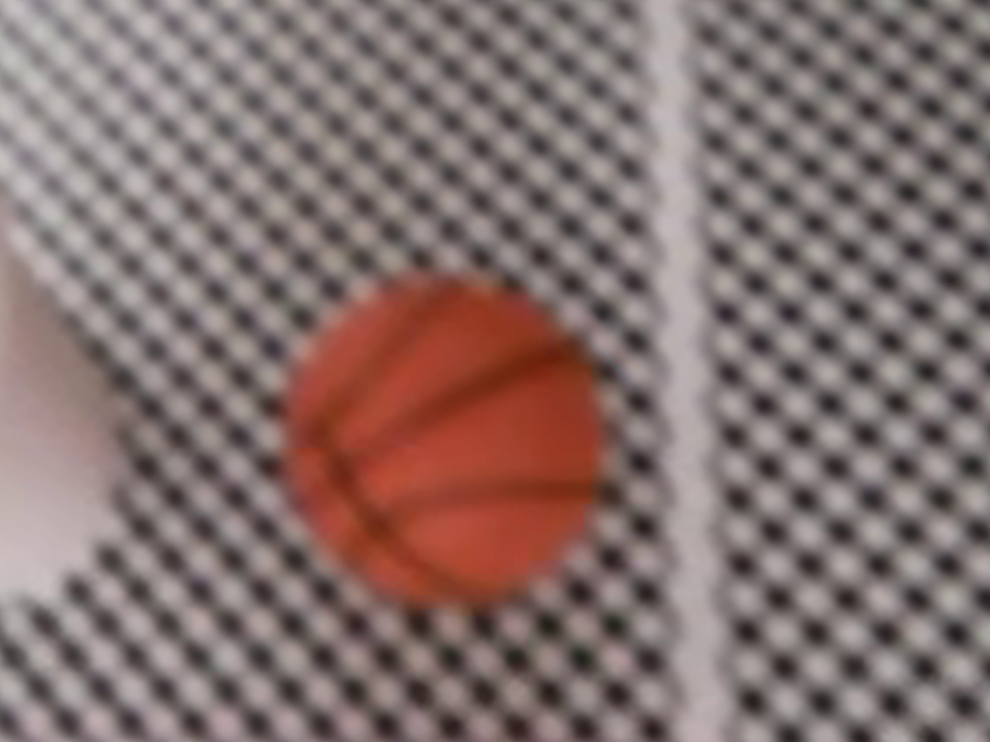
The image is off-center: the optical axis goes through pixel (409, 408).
Q: Report the vector from the camera to the orange basketball as three numbers in cm, with axes x right, y down, z forward.
A: (0.5, 0.8, 19.5)
